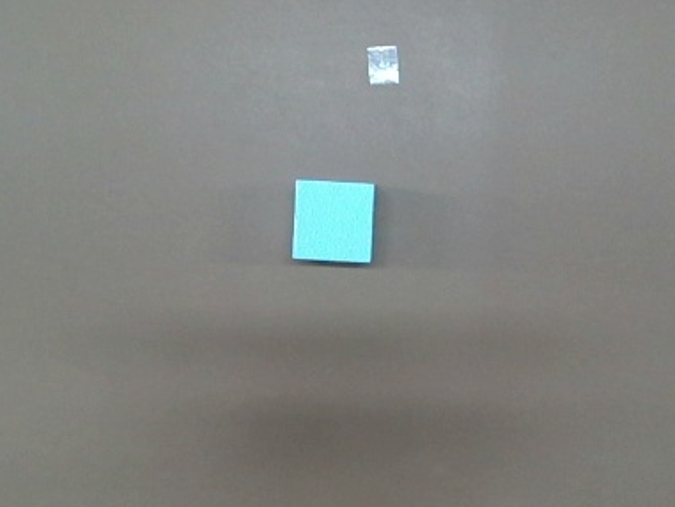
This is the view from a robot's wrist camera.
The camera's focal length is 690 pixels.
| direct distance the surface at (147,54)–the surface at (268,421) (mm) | 326 |
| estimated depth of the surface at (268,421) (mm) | 604 |
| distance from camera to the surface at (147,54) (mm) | 572 |
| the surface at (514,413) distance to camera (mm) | 591 |
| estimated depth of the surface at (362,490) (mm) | 607 |
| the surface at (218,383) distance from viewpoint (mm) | 602 |
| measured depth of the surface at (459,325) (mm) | 585 |
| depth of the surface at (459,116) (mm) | 565 |
